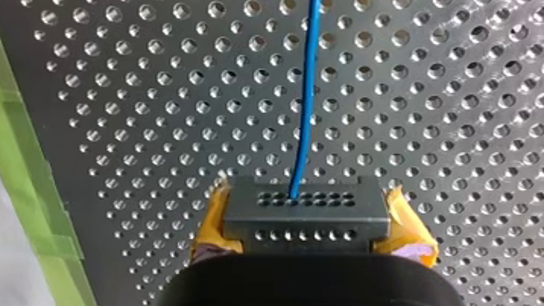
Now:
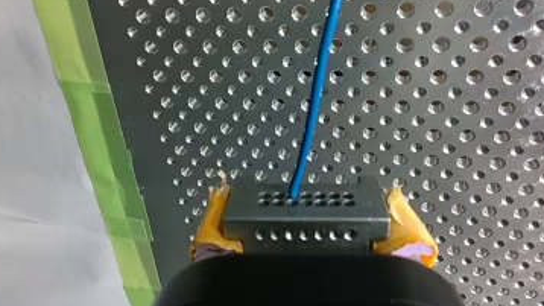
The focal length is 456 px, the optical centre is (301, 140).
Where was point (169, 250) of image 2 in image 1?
[101, 267]
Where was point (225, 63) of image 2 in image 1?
[142, 64]
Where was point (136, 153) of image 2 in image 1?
[55, 165]
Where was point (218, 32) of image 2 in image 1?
[131, 32]
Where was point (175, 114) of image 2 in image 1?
[94, 122]
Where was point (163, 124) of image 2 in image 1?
[81, 132]
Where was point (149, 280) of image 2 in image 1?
[84, 301]
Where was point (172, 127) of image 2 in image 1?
[92, 135]
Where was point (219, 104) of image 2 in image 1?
[141, 109]
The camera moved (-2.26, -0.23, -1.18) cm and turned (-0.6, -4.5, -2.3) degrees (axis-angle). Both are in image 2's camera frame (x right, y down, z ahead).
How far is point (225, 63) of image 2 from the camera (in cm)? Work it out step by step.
In image 1: (142, 64)
Lens distortion: small
Without the rotation = (142, 64) rotated by (0.6, 4.5, 2.3) degrees = (184, 55)
Parallax in x = 184 − 225 = -41 px
Pixels from centre = 184 − 301 = -117 px
Depth = (focal length × move right − pixels from centre × move ahead) / parallax = (456 × (-2.26) − (-117) × (-1.18)) / (-41) = (-1030.56 − 138.06) / (-41) = -1168.62 / (-41) = 28.5 cm
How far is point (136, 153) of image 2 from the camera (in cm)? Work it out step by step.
In image 1: (55, 165)
Lens distortion: small
Without the rotation = (55, 165) rotated by (0.6, 4.5, 2.3) degrees = (99, 151)
Parallax in x = 99 − 136 = -37 px
Pixels from centre = 99 − 301 = -202 px
Depth = (focal length × move right − pixels from centre × move ahead) / parallax = (456 × (-2.26) − (-202) × (-1.18)) / (-37) = (-1030.56 − 238.36) / (-37) = -1268.92 / (-37) = 34.3 cm
